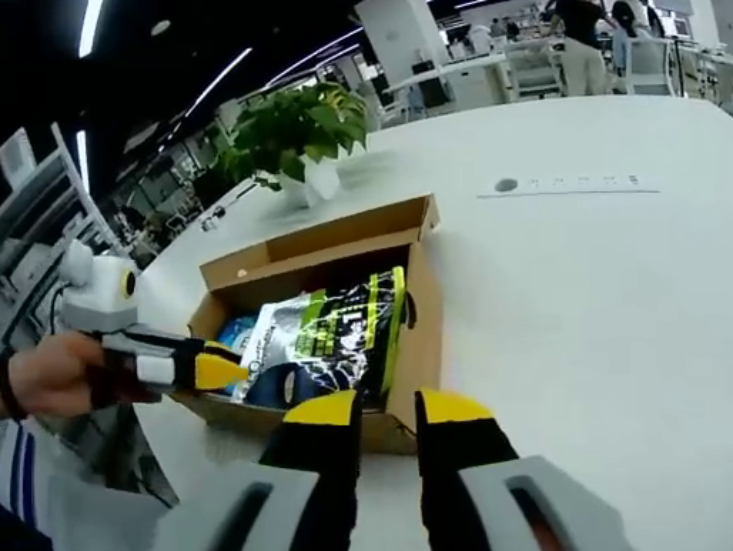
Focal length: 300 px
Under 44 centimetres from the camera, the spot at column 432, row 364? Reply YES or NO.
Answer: YES.
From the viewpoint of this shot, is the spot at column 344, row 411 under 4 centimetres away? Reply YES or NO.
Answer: NO.
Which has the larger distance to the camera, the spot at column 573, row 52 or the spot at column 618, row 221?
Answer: spot at column 573, row 52
